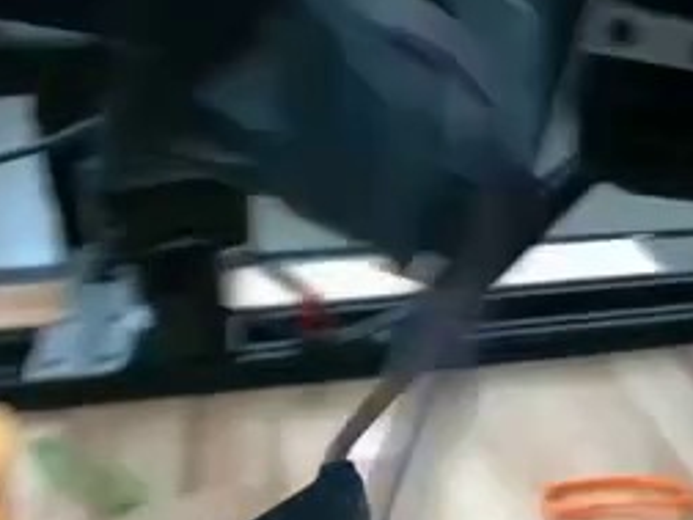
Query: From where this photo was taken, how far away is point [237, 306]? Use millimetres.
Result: roughly 590 millimetres
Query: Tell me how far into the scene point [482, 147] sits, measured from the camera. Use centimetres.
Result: roughly 8.6 centimetres
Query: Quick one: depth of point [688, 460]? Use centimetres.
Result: roughly 45.6 centimetres
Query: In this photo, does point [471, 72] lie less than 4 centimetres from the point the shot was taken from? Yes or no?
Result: no
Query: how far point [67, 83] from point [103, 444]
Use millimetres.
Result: roughly 451 millimetres
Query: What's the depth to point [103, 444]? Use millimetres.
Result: roughly 502 millimetres
